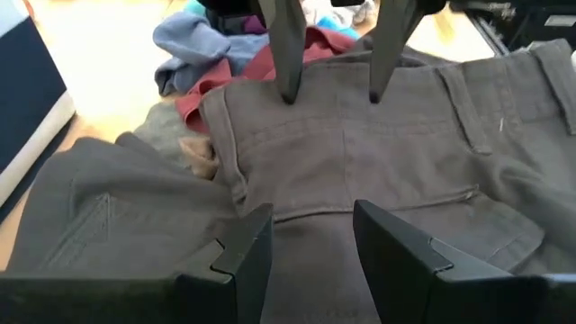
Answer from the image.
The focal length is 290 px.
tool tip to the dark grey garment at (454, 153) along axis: 77 mm
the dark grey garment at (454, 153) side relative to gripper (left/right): right
